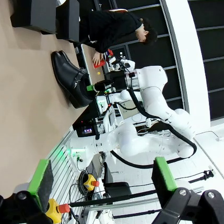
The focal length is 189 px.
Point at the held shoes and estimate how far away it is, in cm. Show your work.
Pixel: (68, 76)
Opposite edges: (56, 51), (88, 104)
Apparent span = sqrt((88 - 56)^2 + (104 - 51)^2) = 62 px
Physical span ≈ 26.5 cm
Depth = focal length * physical span / apparent span = 189 * 26.5 / 62 = 80.8 cm
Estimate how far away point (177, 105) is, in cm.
465.9
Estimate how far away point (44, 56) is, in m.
0.675
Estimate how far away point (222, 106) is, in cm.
423.7
